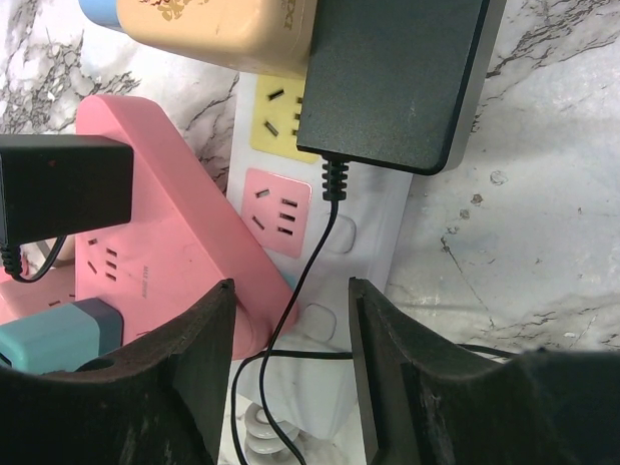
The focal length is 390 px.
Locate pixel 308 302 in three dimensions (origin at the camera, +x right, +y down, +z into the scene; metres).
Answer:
(0.000, 0.031, 0.173)

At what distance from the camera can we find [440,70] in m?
0.095

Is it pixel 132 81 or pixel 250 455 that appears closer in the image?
pixel 250 455

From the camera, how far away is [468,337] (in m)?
0.173

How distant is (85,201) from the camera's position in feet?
0.501

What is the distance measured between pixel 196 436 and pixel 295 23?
0.103 metres

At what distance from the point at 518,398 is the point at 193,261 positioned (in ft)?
0.466

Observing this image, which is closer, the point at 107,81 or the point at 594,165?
the point at 594,165

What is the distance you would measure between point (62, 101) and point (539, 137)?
0.295 m

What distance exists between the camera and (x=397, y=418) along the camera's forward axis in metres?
0.069

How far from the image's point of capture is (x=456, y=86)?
9.4 cm

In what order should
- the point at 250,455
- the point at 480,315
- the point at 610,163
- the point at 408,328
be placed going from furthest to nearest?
the point at 250,455 → the point at 480,315 → the point at 610,163 → the point at 408,328

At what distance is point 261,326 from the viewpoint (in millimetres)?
157

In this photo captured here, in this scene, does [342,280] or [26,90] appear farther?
[26,90]

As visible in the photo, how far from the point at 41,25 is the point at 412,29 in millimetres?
287

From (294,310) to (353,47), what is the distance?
0.358ft

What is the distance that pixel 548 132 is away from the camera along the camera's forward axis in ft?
0.473

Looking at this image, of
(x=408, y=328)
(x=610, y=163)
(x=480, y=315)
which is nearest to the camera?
(x=408, y=328)

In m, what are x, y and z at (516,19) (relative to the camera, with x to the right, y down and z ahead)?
(0.076, -0.078, 0.142)

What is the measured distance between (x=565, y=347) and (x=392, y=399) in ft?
0.394

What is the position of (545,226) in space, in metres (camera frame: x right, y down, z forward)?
(0.092, -0.002, 0.150)

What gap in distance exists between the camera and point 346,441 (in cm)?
21.6

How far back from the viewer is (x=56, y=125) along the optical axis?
0.931ft
